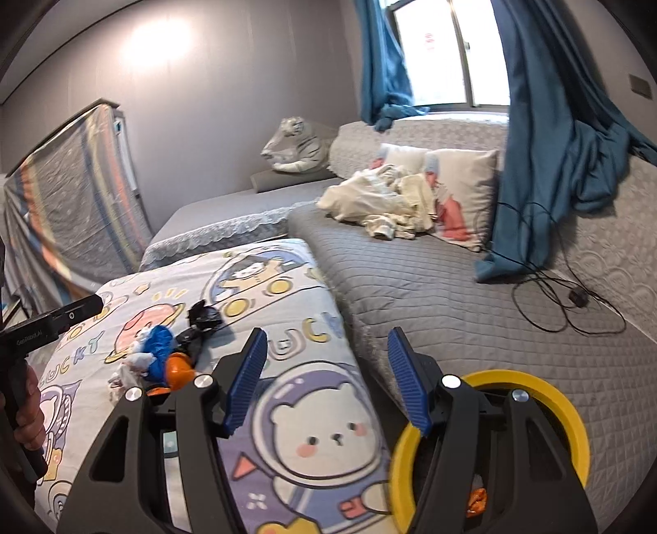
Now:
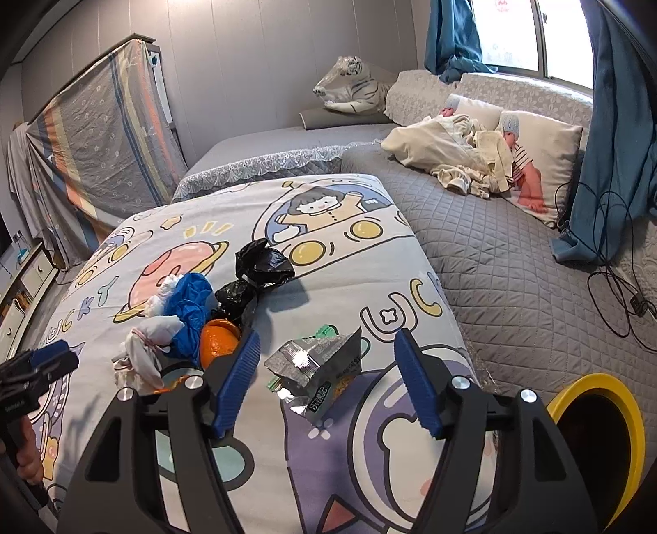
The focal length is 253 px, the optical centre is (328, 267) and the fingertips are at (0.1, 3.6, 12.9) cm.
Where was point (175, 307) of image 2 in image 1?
[149, 347]
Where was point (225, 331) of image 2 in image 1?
[181, 359]
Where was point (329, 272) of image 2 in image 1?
[249, 319]
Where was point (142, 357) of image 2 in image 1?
[129, 378]
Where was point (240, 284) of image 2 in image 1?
[191, 330]
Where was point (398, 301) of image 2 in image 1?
[292, 334]
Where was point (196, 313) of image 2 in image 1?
[163, 350]
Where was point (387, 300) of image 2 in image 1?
[284, 334]
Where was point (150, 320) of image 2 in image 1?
[133, 355]
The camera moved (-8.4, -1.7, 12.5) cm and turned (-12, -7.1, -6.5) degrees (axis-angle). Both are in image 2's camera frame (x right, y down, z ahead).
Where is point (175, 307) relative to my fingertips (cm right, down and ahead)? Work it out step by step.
In image 1: (149, 347)
Lens distortion: too large to triangulate
Estimated depth ≈ 24.4 cm
Right of the camera ≈ -17.1 cm
Down from the camera ≈ 4.5 cm
From the fingertips = (right, down, depth) - fingertips = (-17.1, 4.5, 24.4) - (0.1, 3.6, 12.9) = (-17.2, 0.9, 11.5) cm
Between the fingers? no
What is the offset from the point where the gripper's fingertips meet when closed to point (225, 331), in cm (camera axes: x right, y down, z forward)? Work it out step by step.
In image 1: (181, 359)
Lens distortion: too large to triangulate
Estimated depth ≈ 21.3 cm
Right of the camera ≈ -9.4 cm
Down from the camera ≈ 5.9 cm
From the fingertips = (right, down, depth) - fingertips = (-9.4, 5.9, 21.3) - (0.1, 3.6, 12.9) = (-9.5, 2.3, 8.4) cm
Between the fingers? no
